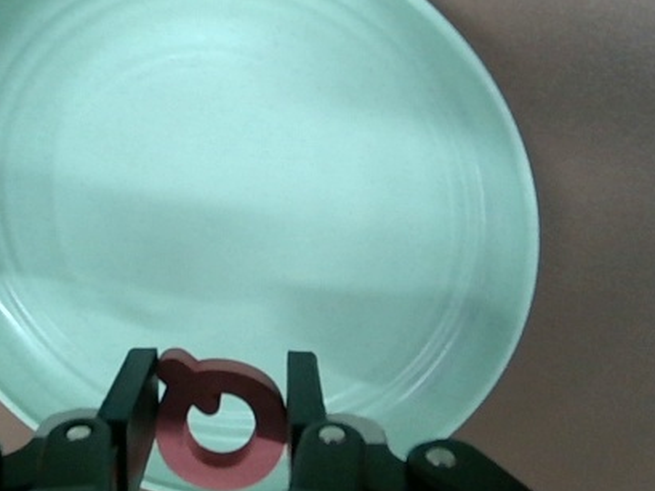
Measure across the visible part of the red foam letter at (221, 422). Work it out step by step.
Actual size ~ 3.3 cm
Opposite edges: (219, 490), (224, 361)
Apparent size = sqrt((224 - 219)**2 + (490 - 361)**2) = 129 px
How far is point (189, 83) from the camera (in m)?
0.201
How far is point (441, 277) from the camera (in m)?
0.203
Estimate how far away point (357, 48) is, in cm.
18.7
